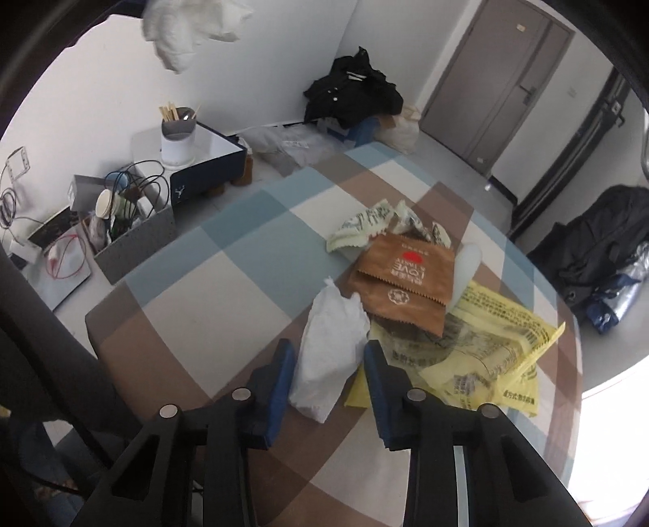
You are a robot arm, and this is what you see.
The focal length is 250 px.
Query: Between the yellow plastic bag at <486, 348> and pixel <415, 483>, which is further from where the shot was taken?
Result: The yellow plastic bag at <486, 348>.
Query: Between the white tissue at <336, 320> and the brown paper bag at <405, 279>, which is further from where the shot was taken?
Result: The brown paper bag.
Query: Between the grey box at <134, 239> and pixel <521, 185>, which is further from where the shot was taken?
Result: Pixel <521, 185>.
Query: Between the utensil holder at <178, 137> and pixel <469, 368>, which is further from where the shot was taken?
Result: The utensil holder at <178, 137>.
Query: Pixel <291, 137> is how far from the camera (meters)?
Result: Around 0.872 meters.
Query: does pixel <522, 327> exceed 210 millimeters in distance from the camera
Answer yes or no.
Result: No.
